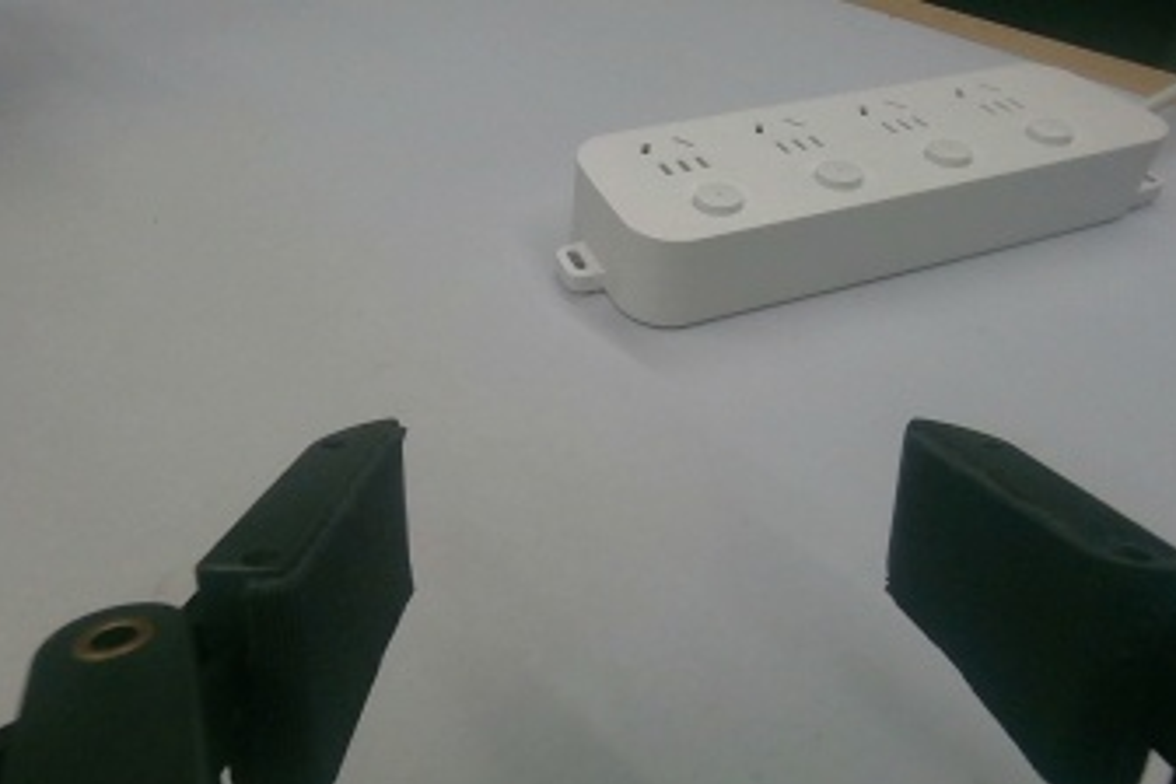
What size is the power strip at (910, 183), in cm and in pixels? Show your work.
Physical size ≈ 20.0 cm
Edge pixels: (576, 242), (1162, 139)
Size in the image = sqrt((1162 - 576)^2 + (242 - 139)^2) = 595 px
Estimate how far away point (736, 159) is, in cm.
24.0
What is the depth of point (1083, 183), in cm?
25.3
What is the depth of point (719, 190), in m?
0.22
